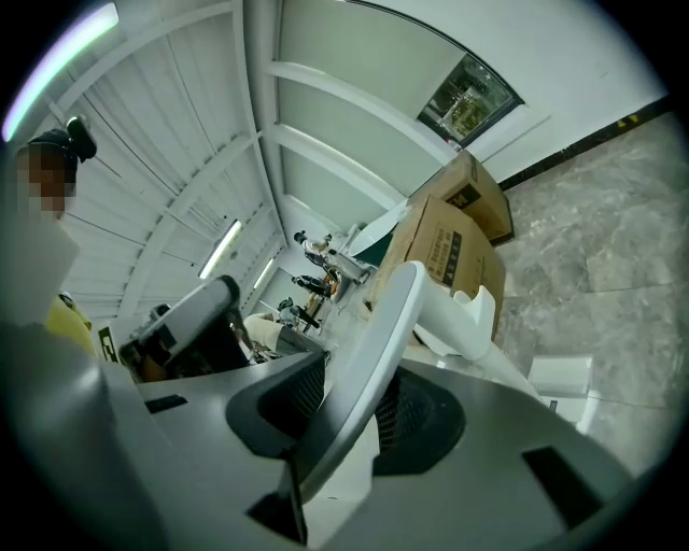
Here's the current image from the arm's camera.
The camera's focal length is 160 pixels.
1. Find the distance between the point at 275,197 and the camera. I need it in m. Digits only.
3.42
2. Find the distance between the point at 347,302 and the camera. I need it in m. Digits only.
3.39
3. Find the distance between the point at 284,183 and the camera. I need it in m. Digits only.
2.98
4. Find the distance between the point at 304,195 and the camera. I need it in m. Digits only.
3.03
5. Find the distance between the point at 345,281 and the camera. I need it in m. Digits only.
3.91
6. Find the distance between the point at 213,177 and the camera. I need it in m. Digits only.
1.52
